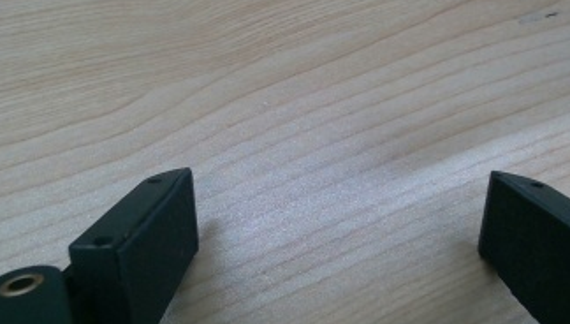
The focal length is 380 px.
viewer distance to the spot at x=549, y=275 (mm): 71
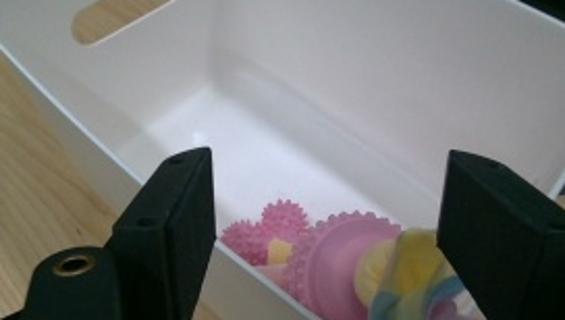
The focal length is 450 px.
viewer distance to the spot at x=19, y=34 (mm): 242
